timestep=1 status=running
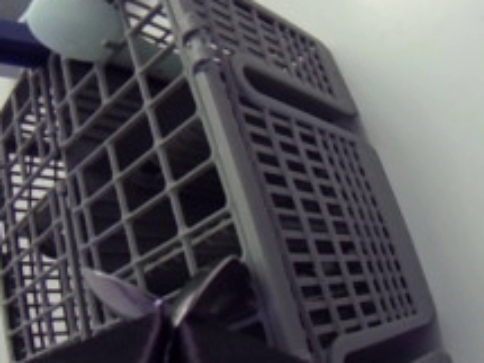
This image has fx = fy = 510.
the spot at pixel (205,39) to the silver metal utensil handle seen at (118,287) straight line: 75 millimetres.
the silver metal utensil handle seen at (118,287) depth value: 120 millimetres.
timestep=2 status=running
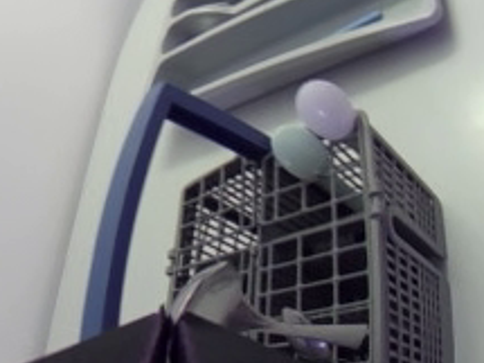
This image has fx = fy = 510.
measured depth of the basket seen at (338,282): 239 millimetres.
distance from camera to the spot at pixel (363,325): 224 millimetres.
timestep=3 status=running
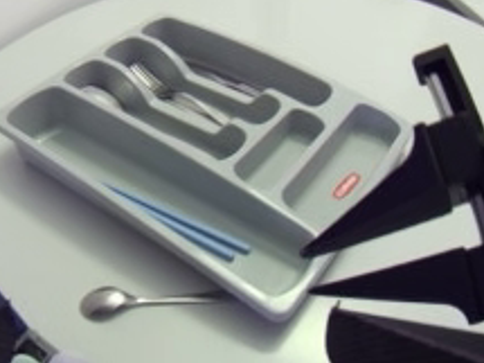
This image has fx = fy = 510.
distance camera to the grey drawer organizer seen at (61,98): 529 millimetres.
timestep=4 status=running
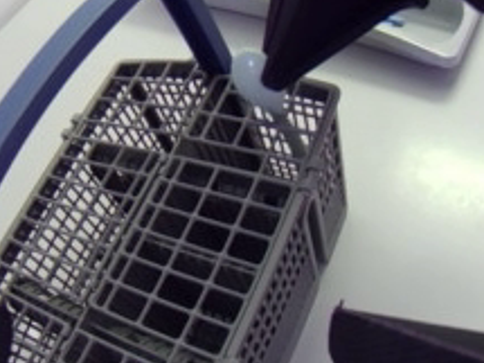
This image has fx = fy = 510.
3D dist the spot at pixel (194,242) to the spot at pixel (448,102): 258 millimetres.
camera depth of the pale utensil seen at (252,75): 242 millimetres.
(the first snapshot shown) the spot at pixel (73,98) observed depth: 182 millimetres.
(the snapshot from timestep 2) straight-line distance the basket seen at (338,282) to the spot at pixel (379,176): 67 millimetres.
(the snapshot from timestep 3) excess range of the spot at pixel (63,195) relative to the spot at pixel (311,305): 75 millimetres.
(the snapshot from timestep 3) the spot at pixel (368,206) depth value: 219 millimetres.
